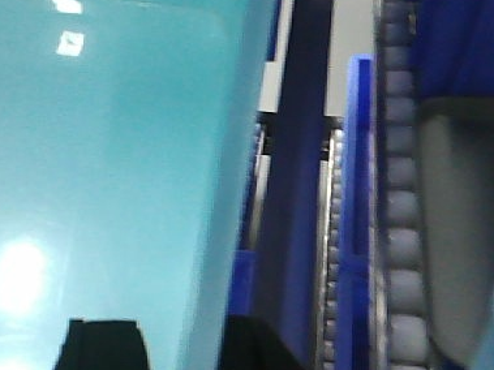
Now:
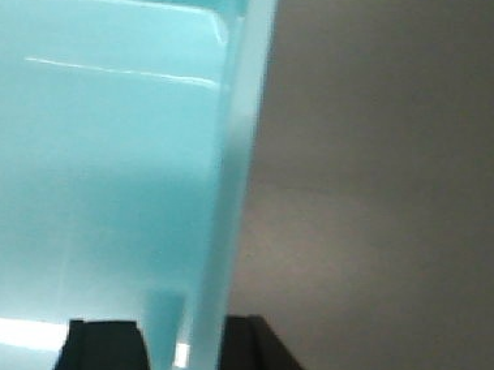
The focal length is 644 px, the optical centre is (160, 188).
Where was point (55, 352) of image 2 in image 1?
[56, 351]
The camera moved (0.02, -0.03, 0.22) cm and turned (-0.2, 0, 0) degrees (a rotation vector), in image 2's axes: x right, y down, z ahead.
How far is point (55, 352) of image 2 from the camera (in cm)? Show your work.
Match in image 1: (56, 351)
Lens distortion: small
With the camera's turn undone = (56, 351) rotated by (0.2, 0, 0) degrees = (56, 349)
Shift in y = 349 - 352 = -3 px, too small to triangulate
Depth by eye ≈ 19.4 cm
